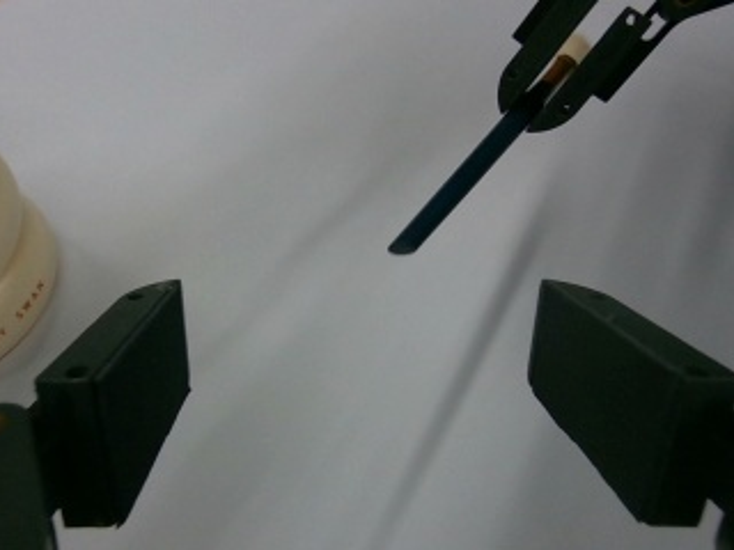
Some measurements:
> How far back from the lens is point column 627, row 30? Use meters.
0.14 meters
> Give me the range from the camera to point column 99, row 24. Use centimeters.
32 centimeters
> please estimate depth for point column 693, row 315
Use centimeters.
24 centimeters
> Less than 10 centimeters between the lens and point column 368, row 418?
no
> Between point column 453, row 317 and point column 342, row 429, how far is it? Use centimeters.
7 centimeters
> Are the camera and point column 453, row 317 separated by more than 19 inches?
no
